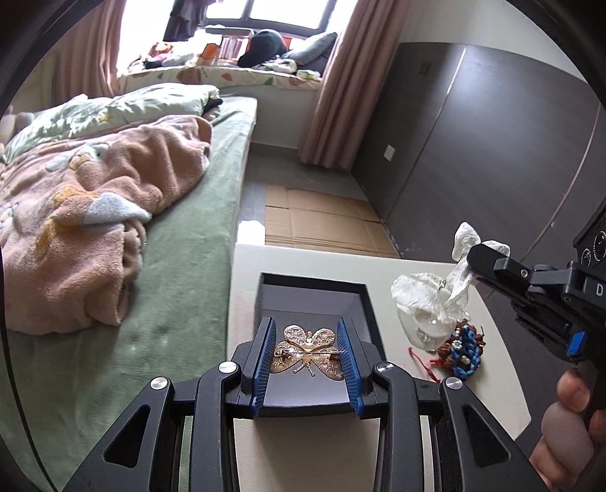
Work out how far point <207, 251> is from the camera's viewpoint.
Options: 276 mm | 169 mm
276 mm
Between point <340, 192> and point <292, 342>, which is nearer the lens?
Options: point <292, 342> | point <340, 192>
point <292, 342>
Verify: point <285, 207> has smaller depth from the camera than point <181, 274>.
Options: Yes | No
No
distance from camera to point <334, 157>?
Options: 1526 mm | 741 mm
1526 mm
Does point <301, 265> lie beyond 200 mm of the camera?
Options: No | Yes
Yes
